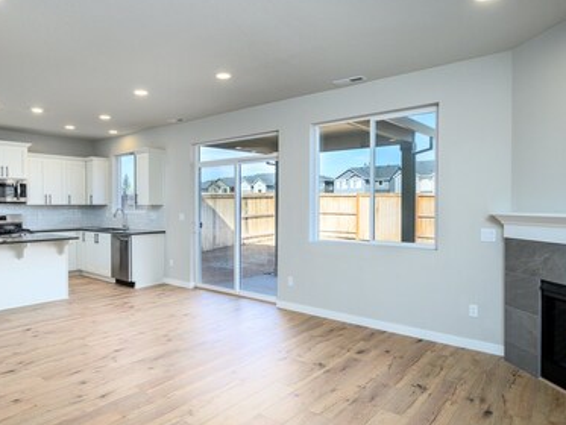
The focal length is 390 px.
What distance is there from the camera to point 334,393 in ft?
9.79

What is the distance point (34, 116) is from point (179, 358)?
4644 mm

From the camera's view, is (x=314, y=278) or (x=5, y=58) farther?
(x=314, y=278)

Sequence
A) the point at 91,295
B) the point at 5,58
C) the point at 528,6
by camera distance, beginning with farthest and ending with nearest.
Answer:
1. the point at 91,295
2. the point at 5,58
3. the point at 528,6

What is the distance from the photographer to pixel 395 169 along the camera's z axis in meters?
4.49

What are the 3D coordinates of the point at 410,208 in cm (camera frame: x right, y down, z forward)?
(136, -6, 438)

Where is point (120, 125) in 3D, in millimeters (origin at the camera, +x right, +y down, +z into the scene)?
(-2895, -1552, 6575)

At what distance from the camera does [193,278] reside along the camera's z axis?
6.44m

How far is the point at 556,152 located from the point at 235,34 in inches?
107

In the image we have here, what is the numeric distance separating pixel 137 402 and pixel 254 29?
2904 mm

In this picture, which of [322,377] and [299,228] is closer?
[322,377]

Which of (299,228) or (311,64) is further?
(299,228)

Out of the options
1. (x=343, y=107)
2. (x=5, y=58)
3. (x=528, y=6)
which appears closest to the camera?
(x=528, y=6)

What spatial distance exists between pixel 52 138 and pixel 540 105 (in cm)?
809

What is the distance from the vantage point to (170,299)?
562 cm

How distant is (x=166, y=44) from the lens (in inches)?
125

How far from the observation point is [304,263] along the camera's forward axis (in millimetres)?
5063

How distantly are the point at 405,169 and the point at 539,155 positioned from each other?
50.1 inches

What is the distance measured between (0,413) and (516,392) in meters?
3.66

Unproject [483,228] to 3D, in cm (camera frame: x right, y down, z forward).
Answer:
(185, 14, 384)

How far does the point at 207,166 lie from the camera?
6167 mm

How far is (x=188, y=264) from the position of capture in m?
6.41

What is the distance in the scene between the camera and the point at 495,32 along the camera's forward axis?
323cm
